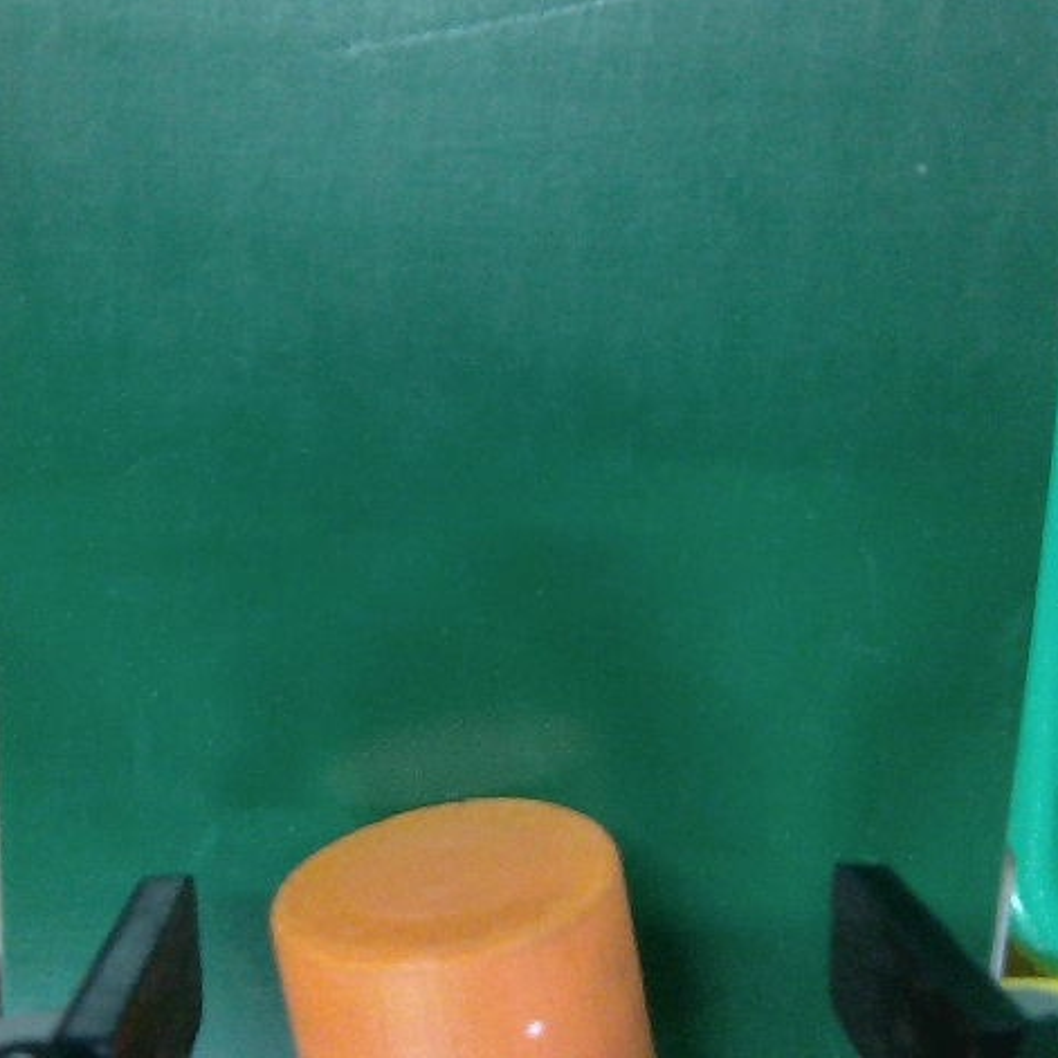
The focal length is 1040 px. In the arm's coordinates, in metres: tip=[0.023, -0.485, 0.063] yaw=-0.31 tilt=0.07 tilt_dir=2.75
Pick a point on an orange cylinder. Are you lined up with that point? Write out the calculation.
Orange cylinder: at (459, 928)
Going straight down, the gripper lands at: (510, 902)
Gap right in the picture: about -0.006 m
Gap up in the picture: about 0.014 m (measured in the arm's xy plane; from this camera angle, the point appears below the landing spot)
Picture right, in the arm's axes = (cos(yaw), sin(yaw)) = (cos(-0.31), sin(-0.31)) = (0.952, -0.305)
Picture up, in the arm's axes = (-sin(yaw), cos(yaw)) = (0.305, 0.952)
Move = gap right * picture right + gap up * picture up = -0.006 * (0.952, -0.305) + 0.014 * (0.305, 0.952) = (-0.001, 0.015) m
Target = tip + move = (0.023, -0.485) + (-0.001, 0.015) = (0.022, -0.470) m
Length of the move = sqrt((-0.001)^2 + 0.015^2) = 0.015 m
Lined up (within 0.02 m)? 0.015 < 0.02, so yes
